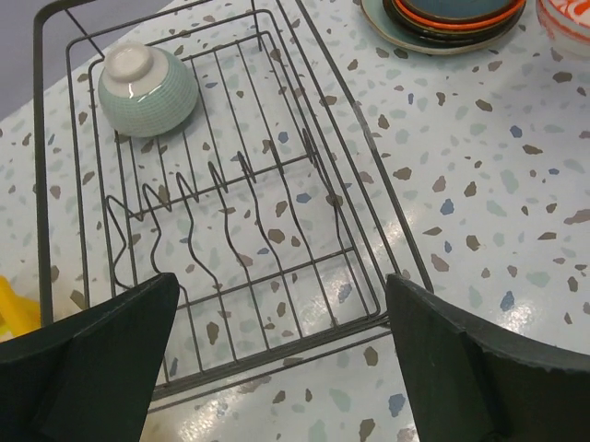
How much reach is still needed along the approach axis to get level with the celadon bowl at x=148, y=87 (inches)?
11 inches

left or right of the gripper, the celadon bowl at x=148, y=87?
left

